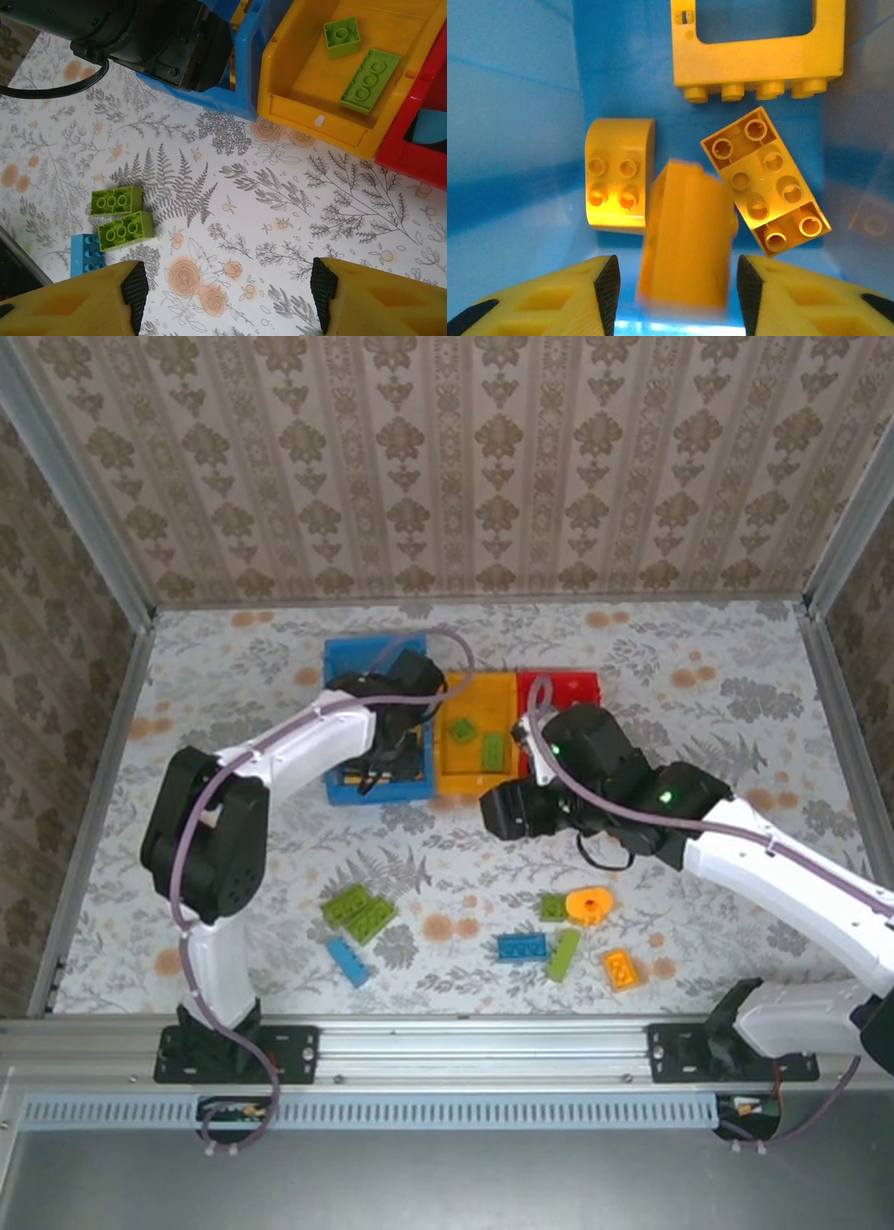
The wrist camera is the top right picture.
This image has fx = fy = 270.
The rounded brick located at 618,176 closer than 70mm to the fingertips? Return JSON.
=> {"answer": true}
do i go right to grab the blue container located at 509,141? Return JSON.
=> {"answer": false}
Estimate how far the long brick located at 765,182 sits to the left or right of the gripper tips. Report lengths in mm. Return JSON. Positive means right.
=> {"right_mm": 39}
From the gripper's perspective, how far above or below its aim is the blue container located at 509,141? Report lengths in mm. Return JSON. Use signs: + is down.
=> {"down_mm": -35}
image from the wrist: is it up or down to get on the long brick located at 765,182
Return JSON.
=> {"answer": "up"}
